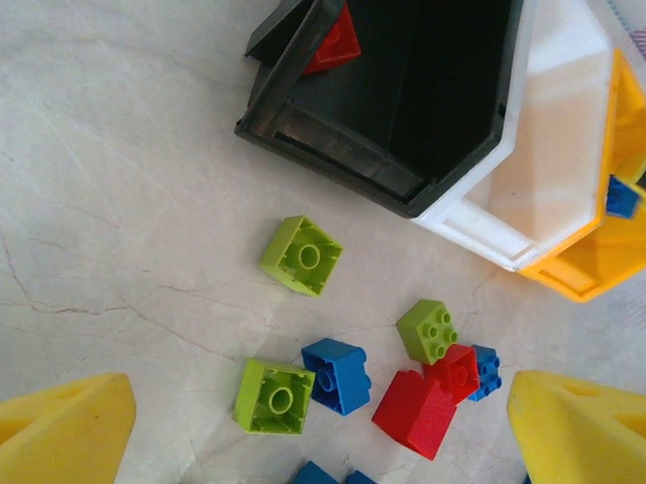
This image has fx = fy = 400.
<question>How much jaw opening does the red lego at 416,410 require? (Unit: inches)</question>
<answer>Approximately 1.7 in</answer>
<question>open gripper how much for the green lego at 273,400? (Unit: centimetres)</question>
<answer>Approximately 3.6 cm</answer>
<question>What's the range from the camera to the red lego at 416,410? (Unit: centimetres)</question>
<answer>Approximately 24.1 cm</answer>
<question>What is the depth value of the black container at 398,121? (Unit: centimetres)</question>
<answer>Approximately 26.5 cm</answer>
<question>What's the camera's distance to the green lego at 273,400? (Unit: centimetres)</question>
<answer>Approximately 20.0 cm</answer>
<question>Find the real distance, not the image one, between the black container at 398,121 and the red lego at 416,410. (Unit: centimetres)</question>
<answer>Approximately 18.6 cm</answer>
